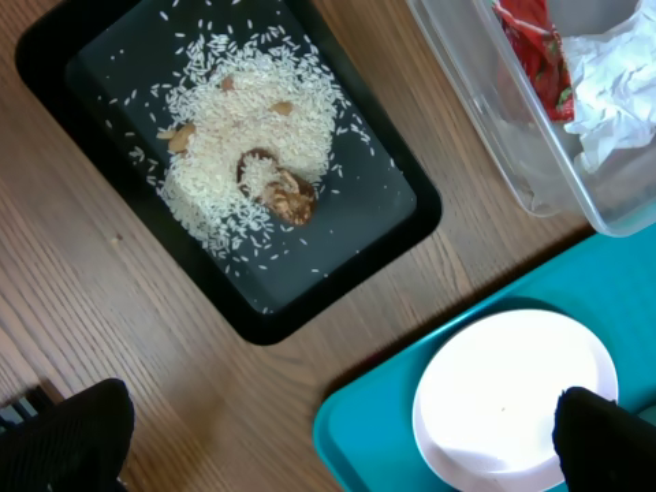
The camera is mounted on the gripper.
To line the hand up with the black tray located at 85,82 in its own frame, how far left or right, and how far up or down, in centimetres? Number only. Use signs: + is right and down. [-19.3, -3.9]
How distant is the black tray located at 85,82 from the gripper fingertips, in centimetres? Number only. 33.7
